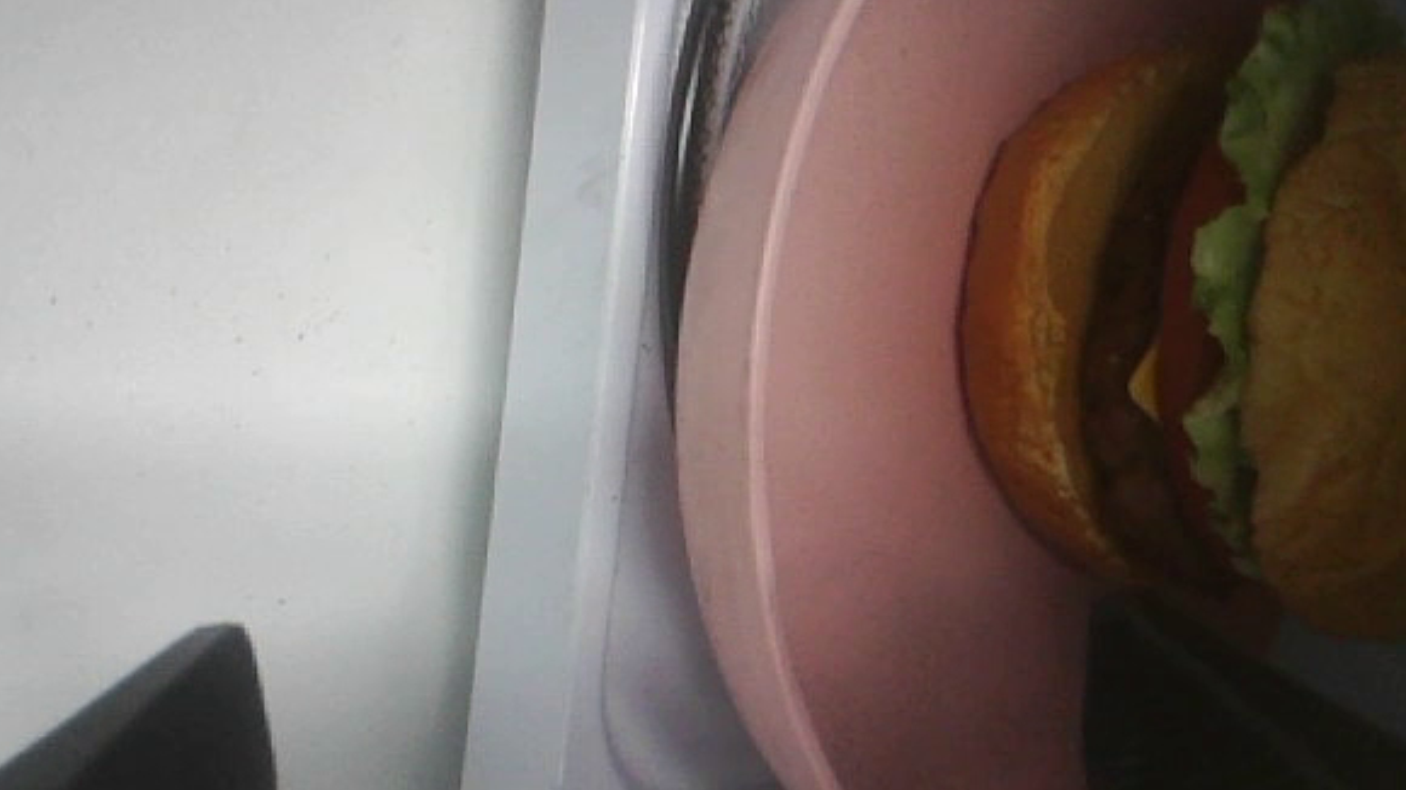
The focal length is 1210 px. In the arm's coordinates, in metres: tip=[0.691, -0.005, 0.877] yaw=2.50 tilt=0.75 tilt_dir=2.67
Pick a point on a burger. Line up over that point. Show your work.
Burger: at (1242, 304)
Where the gripper would land: (203, 450)
Offset right in the picture ~ 0.120 m
Offset up in the picture ~ 0.025 m
Picture right, in the arm's axes = (cos(yaw), sin(yaw)) = (cos(2.50), sin(2.50)) = (-0.801, 0.598)
Picture up, in the arm's axes = (-sin(yaw), cos(yaw)) = (-0.598, -0.801)
Move = offset right * picture right + offset up * picture up = 0.120 * (-0.801, 0.598) + 0.025 * (-0.598, -0.801) = (-0.111, 0.052) m
New position = tip + move = (0.691, -0.005) + (-0.111, 0.052) = (0.580, 0.047) m
Length of the move = sqrt((-0.111)**2 + 0.052**2) = 0.123 m
Already lined up (within 0.02 m)? 0.123 >= 0.02, so no
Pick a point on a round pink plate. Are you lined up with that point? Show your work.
Round pink plate: at (854, 449)
Where the gripper would land: (203, 450)
Offset right in the picture ~ 0.099 m
Offset up in the picture ~ -0.009 m
Picture right, in the arm's axes = (cos(yaw), sin(yaw)) = (cos(2.50), sin(2.50)) = (-0.801, 0.598)
Picture up, in the arm's axes = (-sin(yaw), cos(yaw)) = (-0.598, -0.801)
Move = offset right * picture right + offset up * picture up = 0.099 * (-0.801, 0.598) + (-0.009) * (-0.598, -0.801) = (-0.074, 0.066) m
New position = tip + move = (0.691, -0.005) + (-0.074, 0.066) = (0.617, 0.061) m
Length of the move = sqrt((-0.074)**2 + 0.066**2) = 0.099 m
Lined up (within 0.02 m)? 0.099 >= 0.02, so no
